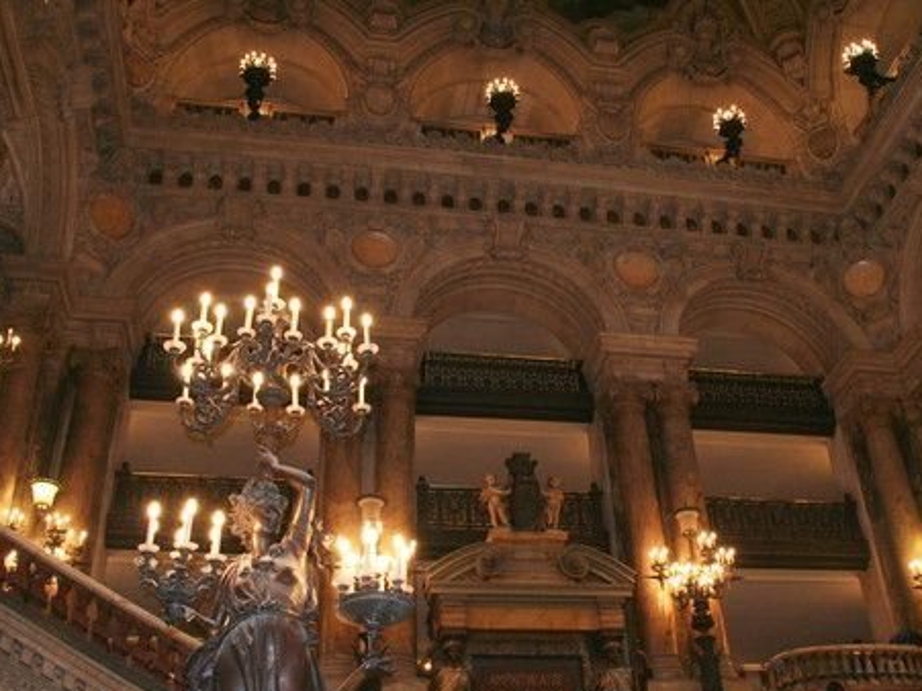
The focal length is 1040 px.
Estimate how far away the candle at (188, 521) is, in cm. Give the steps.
Endpoints: (193, 496), (182, 544)
True size ≈ 24.3 cm
Size in the image = √((193 - 182)² + (544 - 496)²) = 49 px
Distance from the camera = focal length · true size / size in the image = 1040 · 24.3 / 49 = 515.8 cm
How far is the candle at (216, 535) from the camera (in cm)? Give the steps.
Endpoints: (220, 509), (212, 556)
True size ≈ 24.1 cm
Size in the image = √((220 - 212)² + (556 - 509)²) = 48 px
Distance from the camera = focal length · true size / size in the image = 1040 · 24.1 / 48 = 522.2 cm
